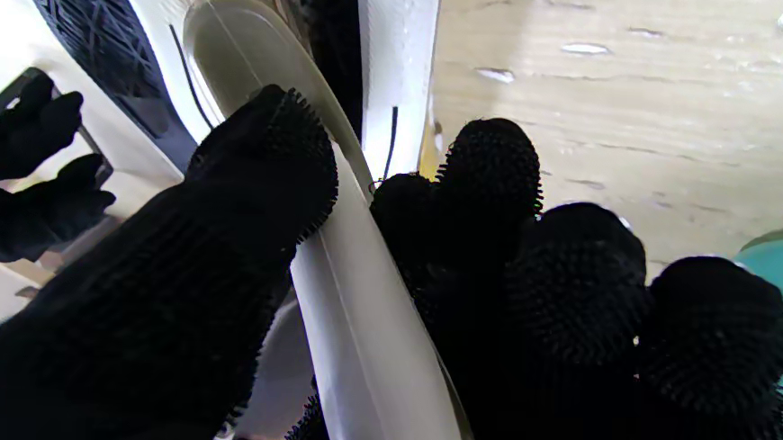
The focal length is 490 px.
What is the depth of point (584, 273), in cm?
7.8
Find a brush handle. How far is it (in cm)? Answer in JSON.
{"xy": [389, 411], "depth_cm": 7.7}
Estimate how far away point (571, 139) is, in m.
0.253
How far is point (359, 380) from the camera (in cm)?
8.0
